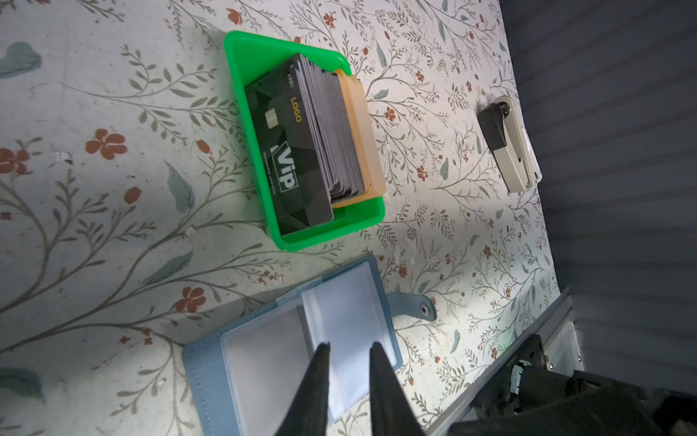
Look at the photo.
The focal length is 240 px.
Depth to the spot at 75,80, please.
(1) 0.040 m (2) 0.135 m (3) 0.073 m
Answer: (2) 0.135 m
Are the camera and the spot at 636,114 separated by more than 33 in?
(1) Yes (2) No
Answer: (2) No
